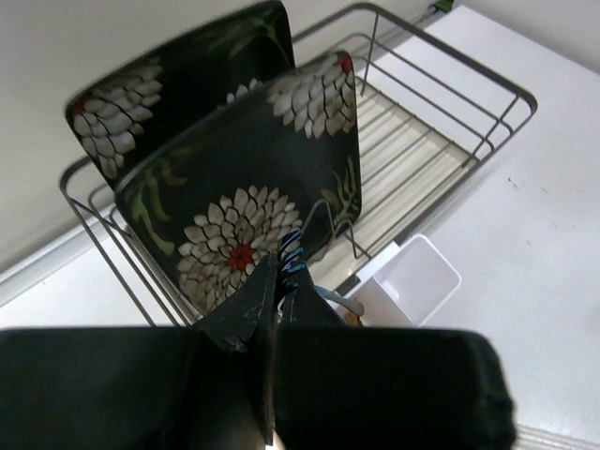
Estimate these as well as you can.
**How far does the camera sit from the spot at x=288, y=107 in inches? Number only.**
10.7

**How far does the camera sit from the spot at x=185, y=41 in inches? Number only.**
10.5

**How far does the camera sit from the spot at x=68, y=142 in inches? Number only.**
15.4

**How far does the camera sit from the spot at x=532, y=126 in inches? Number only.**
21.0

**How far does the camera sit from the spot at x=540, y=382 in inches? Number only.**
14.5

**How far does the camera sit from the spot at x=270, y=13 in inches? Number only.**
11.4

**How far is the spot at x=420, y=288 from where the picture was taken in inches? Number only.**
11.0

